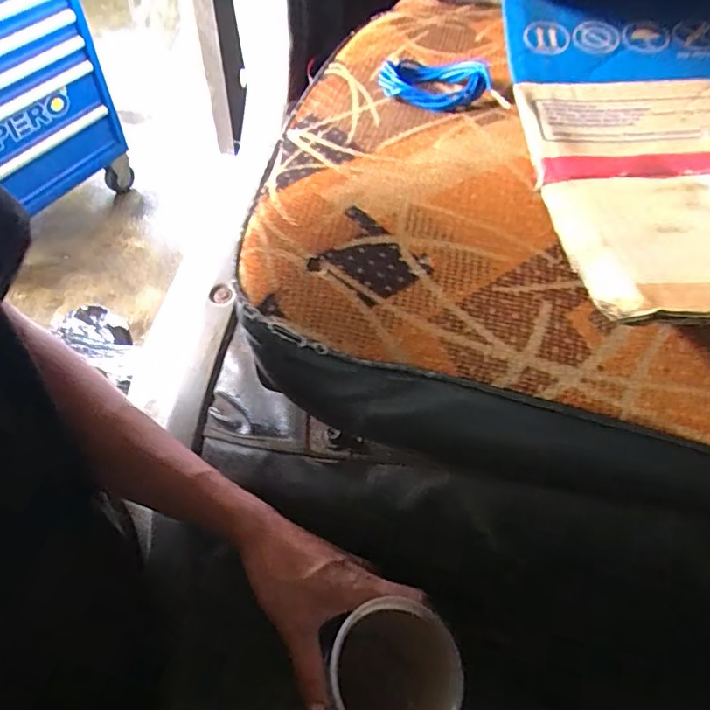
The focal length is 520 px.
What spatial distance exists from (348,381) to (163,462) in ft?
0.693

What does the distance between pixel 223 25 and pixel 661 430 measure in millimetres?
979

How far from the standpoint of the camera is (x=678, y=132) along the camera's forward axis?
0.356 m

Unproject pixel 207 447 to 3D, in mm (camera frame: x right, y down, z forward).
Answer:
(-137, 86, 485)

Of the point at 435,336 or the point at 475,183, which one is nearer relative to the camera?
the point at 435,336

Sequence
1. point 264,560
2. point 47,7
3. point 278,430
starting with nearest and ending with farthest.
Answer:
point 264,560 < point 278,430 < point 47,7

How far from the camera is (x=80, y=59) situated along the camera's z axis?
5.726 feet

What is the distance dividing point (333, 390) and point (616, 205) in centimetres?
18.8

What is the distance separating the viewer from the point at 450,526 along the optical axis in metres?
0.447

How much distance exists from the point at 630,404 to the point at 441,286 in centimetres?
11.5

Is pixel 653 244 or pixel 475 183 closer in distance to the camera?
pixel 653 244

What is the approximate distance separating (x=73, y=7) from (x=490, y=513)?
77.67 inches

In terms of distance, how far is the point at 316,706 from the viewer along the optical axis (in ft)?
1.247

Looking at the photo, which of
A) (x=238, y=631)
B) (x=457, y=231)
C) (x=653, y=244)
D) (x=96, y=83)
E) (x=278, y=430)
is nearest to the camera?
(x=653, y=244)

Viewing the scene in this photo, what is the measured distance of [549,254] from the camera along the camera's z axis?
0.298m

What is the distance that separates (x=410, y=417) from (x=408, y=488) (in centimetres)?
17.6

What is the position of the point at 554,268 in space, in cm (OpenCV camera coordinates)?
(11.3, -4.9, 29.5)

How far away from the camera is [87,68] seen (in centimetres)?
175.9

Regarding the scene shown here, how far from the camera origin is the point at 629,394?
0.869ft

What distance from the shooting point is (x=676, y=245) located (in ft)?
0.859

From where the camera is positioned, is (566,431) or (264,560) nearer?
(566,431)

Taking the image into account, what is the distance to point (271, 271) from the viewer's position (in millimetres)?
301

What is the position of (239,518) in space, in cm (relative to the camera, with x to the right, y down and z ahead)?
(-9.2, 12.9, 41.2)
